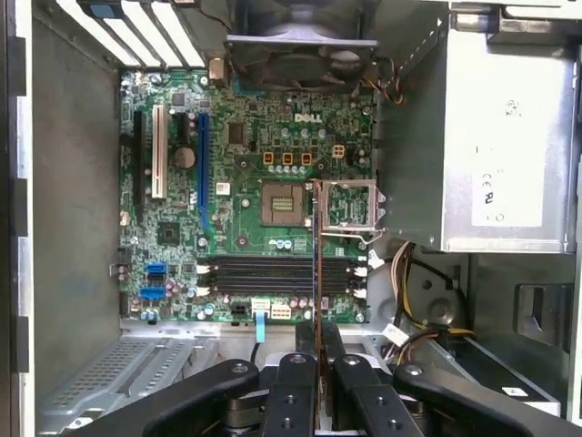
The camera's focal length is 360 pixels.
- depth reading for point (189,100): 0.347 metres
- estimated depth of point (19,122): 0.195 metres
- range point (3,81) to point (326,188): 0.248 metres
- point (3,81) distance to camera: 0.190 metres
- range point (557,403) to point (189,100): 0.372 metres
